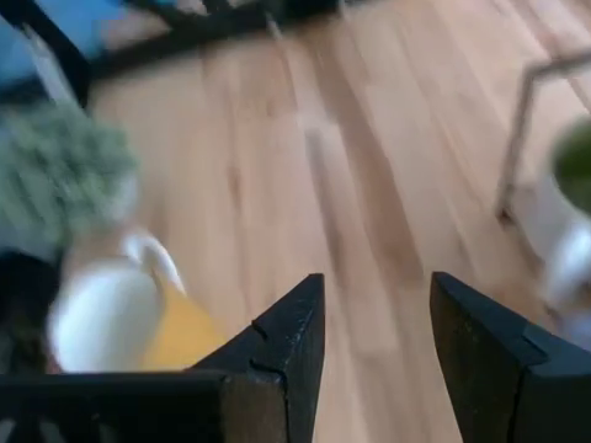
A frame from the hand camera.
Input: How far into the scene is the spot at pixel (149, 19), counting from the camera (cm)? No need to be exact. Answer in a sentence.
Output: Relative to the camera, the spot at pixel (149, 19) sits at a depth of 70 cm.
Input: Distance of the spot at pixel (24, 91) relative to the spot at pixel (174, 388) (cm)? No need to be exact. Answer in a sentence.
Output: Going straight from the spot at pixel (174, 388) to the spot at pixel (24, 91) covers 82 cm.
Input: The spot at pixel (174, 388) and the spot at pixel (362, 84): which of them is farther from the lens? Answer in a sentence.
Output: Checking the spot at pixel (174, 388) against the spot at pixel (362, 84), the farther from the camera turns out to be the spot at pixel (362, 84).
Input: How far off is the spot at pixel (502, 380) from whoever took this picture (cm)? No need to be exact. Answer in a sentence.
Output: The distance between the lens and the spot at pixel (502, 380) is 6 cm.
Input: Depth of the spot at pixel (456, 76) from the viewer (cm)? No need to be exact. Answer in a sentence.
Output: The spot at pixel (456, 76) appears at a camera distance of 47 cm.
